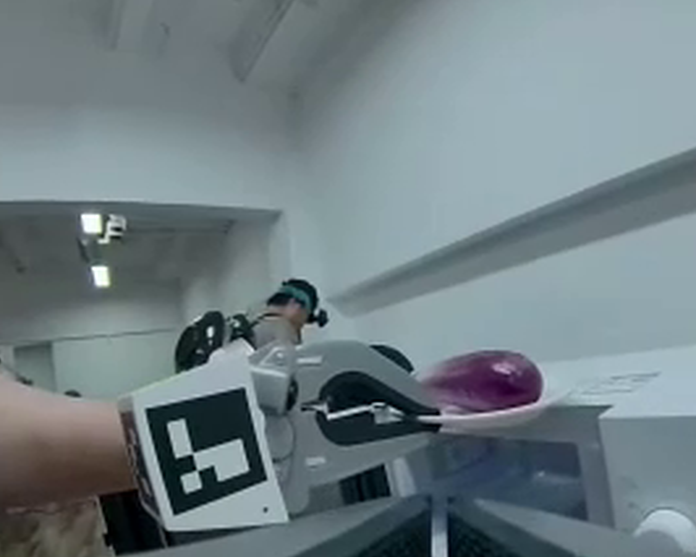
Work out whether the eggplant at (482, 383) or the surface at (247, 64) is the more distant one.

surface at (247, 64)

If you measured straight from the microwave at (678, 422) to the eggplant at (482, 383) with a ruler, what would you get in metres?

0.13

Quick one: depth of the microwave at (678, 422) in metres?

0.16

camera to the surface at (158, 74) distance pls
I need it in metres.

2.52

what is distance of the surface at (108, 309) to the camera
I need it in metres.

5.56

